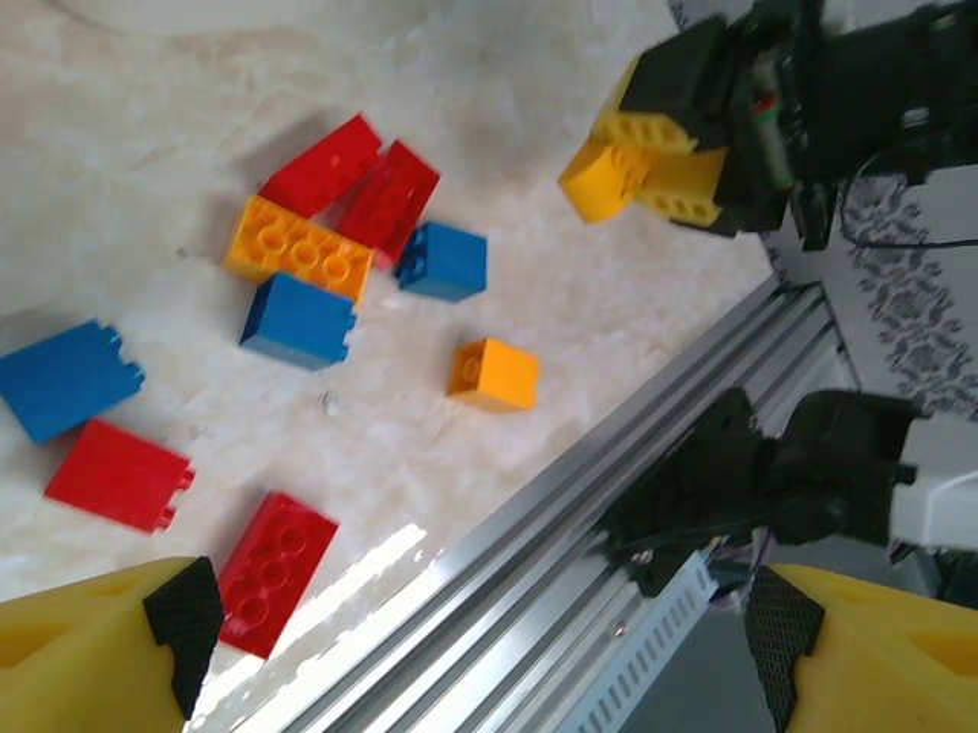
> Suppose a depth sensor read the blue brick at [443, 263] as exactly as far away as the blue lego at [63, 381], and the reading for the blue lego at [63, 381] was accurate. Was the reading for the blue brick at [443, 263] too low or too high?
too low
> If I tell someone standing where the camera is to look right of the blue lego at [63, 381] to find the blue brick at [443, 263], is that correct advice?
yes
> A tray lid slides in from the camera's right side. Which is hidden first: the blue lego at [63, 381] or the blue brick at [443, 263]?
the blue brick
